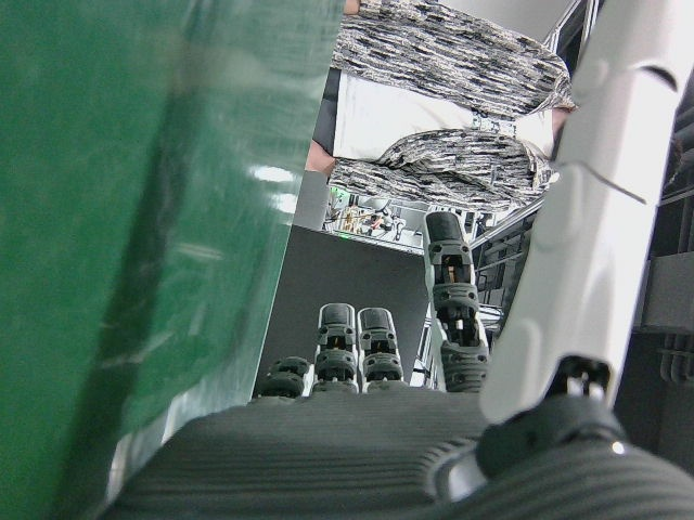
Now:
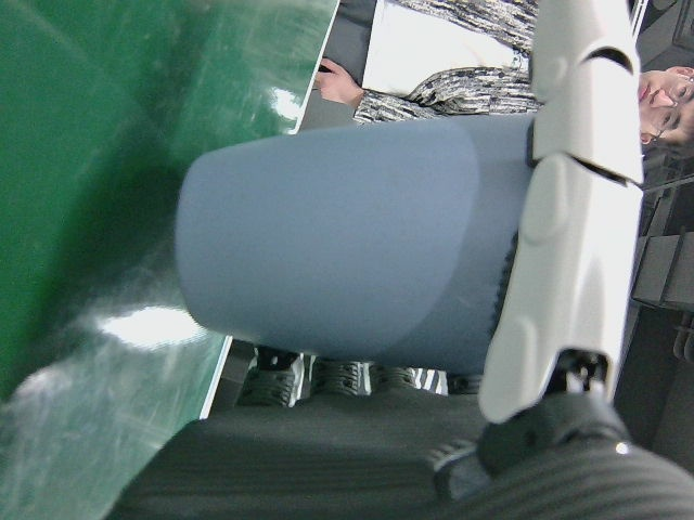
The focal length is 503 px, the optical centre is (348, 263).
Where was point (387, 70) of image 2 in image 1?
[356, 139]
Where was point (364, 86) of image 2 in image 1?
[335, 154]
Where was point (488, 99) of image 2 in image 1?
[453, 159]
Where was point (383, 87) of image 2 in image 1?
[353, 154]
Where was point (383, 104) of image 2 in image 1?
[354, 170]
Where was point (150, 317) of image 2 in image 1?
hidden
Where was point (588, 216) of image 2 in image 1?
moved
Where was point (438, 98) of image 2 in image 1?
[406, 160]
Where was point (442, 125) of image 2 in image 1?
moved
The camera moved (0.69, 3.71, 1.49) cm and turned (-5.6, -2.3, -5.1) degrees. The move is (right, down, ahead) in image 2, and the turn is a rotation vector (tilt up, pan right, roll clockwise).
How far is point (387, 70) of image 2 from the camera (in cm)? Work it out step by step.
In image 1: (356, 139)
Lens distortion: small
Corrected for the turn = (356, 139) rotated by (5.6, 2.3, 5.1) degrees = (390, 87)
Disparity in y = 87 - 70 = 17 px
Pixels from centre = 87 - 263 = -176 px
Depth = (focal length * move down - pixels from centre * move ahead) / disparity = (503 * 3.71 - (-176) * 1.49) / 17 = (1866.13 - (-262.24)) / 17 = 2128.37 / 17 = 125.2 cm
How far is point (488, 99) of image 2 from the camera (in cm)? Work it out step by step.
In image 1: (453, 159)
Lens distortion: small
Corrected for the turn = (453, 159) rotated by (5.6, 2.3, 5.1) degrees = (489, 116)
Disparity in y = 116 - 99 = 17 px
Pixels from centre = 116 - 263 = -147 px
Depth = (focal length * move down - pixels from centre * move ahead) / disparity = (503 * 3.71 - (-147) * 1.49) / 17 = (1866.13 - (-219.03)) / 17 = 2085.16 / 17 = 122.7 cm
